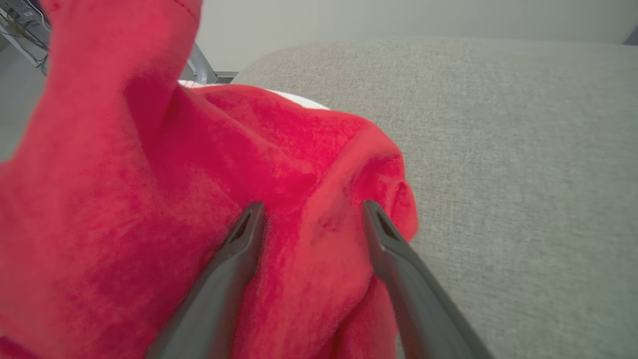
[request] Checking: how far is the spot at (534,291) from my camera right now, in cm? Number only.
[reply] 10.3
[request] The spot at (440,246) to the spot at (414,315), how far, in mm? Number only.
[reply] 70
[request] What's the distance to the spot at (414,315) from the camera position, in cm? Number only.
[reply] 6.1
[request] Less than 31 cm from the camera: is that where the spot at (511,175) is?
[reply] yes
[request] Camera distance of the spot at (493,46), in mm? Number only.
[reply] 185
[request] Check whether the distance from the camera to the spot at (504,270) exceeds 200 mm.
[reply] no
